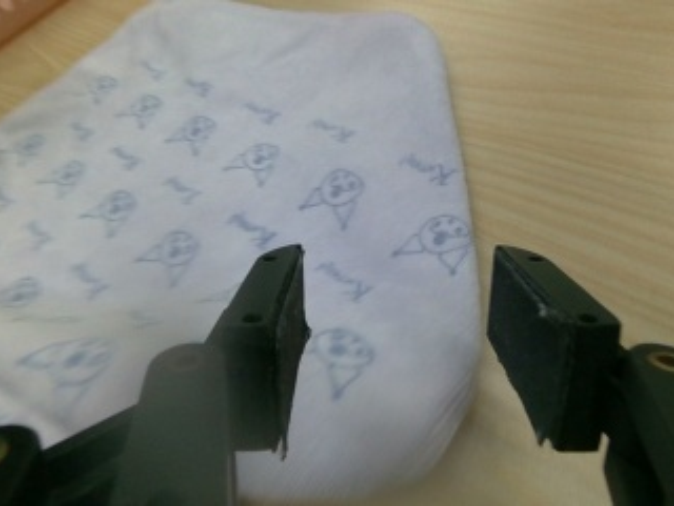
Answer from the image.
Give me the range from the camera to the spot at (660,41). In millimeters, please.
Approximately 205 mm.
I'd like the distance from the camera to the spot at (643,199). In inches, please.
6.6 in from the camera.
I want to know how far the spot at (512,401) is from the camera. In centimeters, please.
Depth: 14.3 cm.
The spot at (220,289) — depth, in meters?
That's 0.196 m.
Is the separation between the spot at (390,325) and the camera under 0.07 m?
no
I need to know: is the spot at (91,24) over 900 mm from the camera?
no
